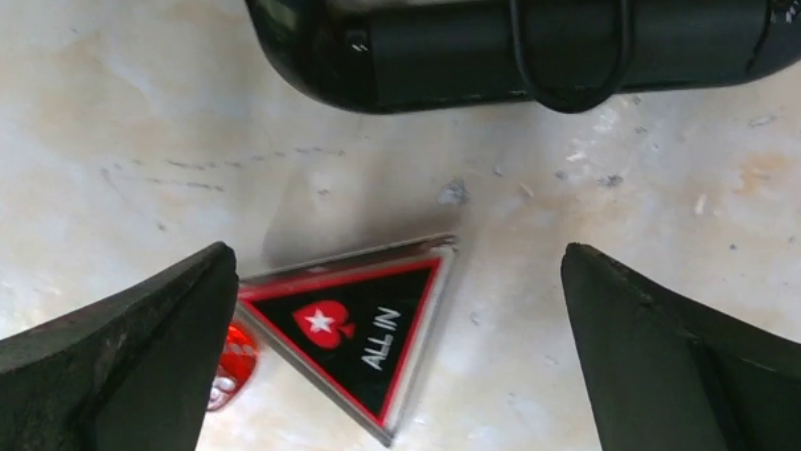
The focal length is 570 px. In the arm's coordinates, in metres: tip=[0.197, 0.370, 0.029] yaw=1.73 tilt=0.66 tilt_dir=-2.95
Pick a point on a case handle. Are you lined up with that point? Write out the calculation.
Case handle: pixel (558, 53)
Going straight down, the gripper lands at: (404, 240)
Error right in the picture: about 0.036 m
Error up in the picture: about 0.051 m
Picture right, in the arm's axes = (cos(yaw), sin(yaw)) = (cos(1.73), sin(1.73)) = (-0.159, 0.987)
Picture up, in the arm's axes = (-sin(yaw), cos(yaw)) = (-0.987, -0.159)
Move = error right * picture right + error up * picture up = 0.036 * (-0.159, 0.987) + 0.051 * (-0.987, -0.159) = (-0.056, 0.027) m
Goal = tip + move = (0.197, 0.370) + (-0.056, 0.027) = (0.141, 0.397) m
Distance to move = sqrt((-0.056)^2 + 0.027^2) = 0.062 m
Lined up (within 0.02 m)? 0.062 >= 0.02, so no
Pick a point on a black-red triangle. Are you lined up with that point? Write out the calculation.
Black-red triangle: pixel (353, 323)
Going straight down, the gripper lands at: (404, 240)
Error right in the picture: about -0.014 m
Error up in the picture: about -0.024 m
Picture right, in the arm's axes = (cos(yaw), sin(yaw)) = (cos(1.73), sin(1.73)) = (-0.159, 0.987)
Picture up, in the arm's axes = (-sin(yaw), cos(yaw)) = (-0.987, -0.159)
Move = error right * picture right + error up * picture up = -0.014 * (-0.159, 0.987) + (-0.024) * (-0.987, -0.159) = (0.026, -0.010) m
Goal = tip + move = (0.197, 0.370) + (0.026, -0.010) = (0.223, 0.360) m
Distance to move = sqrt(0.026^2 + (-0.010)^2) = 0.028 m
Lined up (within 0.02 m)? 0.028 >= 0.02, so no
